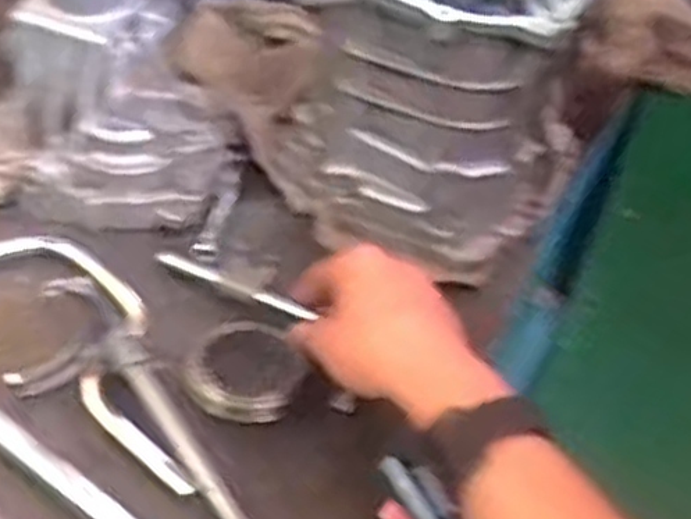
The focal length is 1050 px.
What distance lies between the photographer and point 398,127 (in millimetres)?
698

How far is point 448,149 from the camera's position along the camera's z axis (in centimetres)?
69.3

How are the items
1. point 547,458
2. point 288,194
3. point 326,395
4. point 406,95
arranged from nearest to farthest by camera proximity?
point 547,458 < point 326,395 < point 406,95 < point 288,194

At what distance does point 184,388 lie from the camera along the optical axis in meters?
0.597

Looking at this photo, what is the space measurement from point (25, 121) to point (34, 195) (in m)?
0.051

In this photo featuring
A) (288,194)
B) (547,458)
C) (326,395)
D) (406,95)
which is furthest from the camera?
(288,194)

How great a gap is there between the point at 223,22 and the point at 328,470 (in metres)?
0.470

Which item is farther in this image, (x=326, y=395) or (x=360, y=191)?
(x=360, y=191)

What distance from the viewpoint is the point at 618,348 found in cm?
152.2

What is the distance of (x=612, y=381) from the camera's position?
1.595m

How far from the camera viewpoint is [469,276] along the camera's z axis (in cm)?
71.3

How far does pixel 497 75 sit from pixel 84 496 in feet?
1.185

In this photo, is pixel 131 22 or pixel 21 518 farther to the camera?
pixel 131 22

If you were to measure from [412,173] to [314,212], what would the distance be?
79 millimetres

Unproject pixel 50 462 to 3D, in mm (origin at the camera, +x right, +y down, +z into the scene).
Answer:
(-156, 107, 545)

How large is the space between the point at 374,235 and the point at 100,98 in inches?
8.24

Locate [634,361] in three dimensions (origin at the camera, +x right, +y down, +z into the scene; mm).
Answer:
(415, 146, 1551)

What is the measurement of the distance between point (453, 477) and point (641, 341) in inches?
42.28

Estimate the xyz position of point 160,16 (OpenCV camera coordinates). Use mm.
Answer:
(-129, -170, 730)

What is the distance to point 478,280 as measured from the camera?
28.21 inches

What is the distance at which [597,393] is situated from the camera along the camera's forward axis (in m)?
1.605

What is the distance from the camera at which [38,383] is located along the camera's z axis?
0.596m

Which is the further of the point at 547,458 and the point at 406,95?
the point at 406,95
